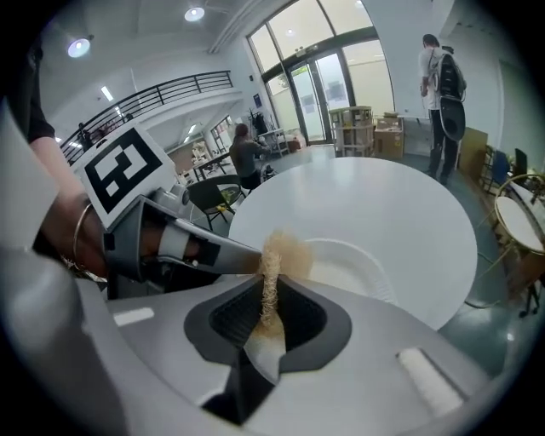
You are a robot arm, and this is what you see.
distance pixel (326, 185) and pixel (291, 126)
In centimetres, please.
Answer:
439.6 cm
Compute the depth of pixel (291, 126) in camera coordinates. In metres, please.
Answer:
3.722 m
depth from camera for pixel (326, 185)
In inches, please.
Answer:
11.8 in
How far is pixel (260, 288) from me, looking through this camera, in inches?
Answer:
3.8 in
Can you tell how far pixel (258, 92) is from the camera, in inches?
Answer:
130.1 in
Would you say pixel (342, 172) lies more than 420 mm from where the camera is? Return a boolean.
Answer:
False
